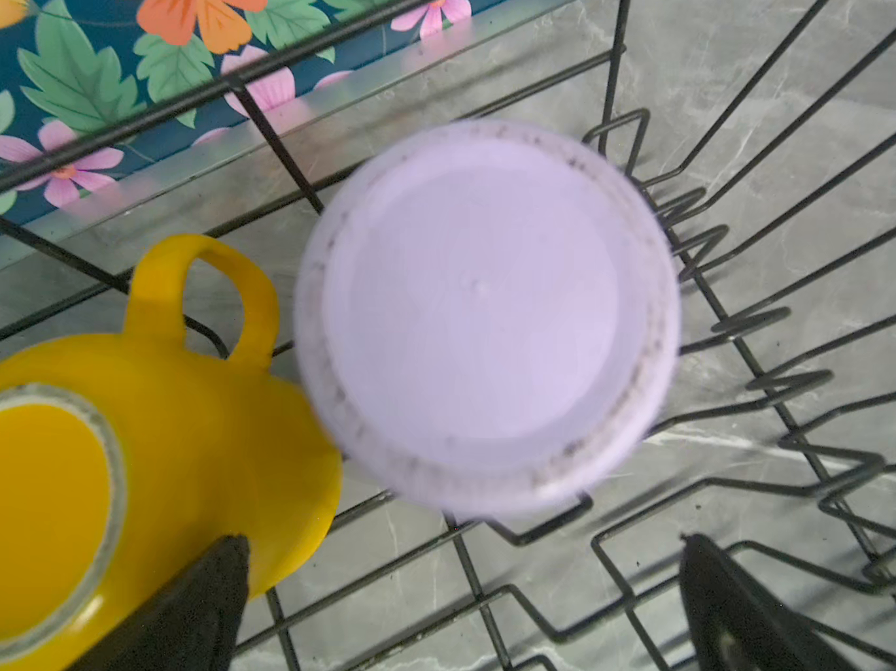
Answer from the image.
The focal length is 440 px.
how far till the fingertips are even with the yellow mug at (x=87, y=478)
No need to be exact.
That'd be 1 cm.
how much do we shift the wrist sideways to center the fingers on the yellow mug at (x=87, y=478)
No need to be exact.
8 cm to the left.
